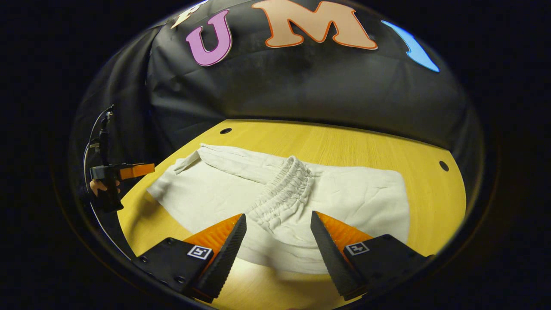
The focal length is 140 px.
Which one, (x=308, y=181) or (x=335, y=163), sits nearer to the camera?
(x=308, y=181)

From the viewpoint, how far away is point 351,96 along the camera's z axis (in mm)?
353

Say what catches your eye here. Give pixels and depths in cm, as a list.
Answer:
- wrinkled black cloth wall (301, 85): 40.3 cm

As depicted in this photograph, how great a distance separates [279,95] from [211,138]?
338 millimetres

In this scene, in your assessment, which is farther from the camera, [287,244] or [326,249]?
[287,244]

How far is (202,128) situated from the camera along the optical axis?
0.679m

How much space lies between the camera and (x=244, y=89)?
18.84 inches

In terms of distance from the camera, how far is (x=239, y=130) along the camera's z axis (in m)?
0.560

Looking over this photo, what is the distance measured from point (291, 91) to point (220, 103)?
353 millimetres

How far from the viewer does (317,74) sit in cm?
35.1

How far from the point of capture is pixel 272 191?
200mm

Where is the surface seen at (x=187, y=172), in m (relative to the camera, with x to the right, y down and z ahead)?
(-0.265, 0.046, 0.350)

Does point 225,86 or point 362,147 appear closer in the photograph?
point 362,147

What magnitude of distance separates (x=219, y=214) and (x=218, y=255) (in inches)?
7.24

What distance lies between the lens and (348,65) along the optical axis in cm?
28.3

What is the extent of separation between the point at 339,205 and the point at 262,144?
323mm

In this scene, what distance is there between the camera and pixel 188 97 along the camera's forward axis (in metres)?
0.562

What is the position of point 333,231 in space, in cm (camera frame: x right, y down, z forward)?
(4.8, 7.0, 9.5)
